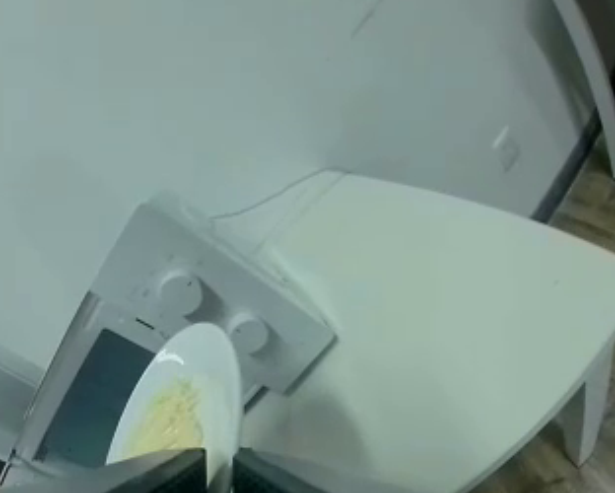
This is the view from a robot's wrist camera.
Given point (367, 239) and point (479, 284), the farther one from the lens is point (367, 239).
The estimated depth of point (276, 300) from the camera is 298 millimeters.
The estimated depth of point (81, 50) from the camera is 467 millimeters.
Point (259, 194) is at a depth of 693 millimeters.
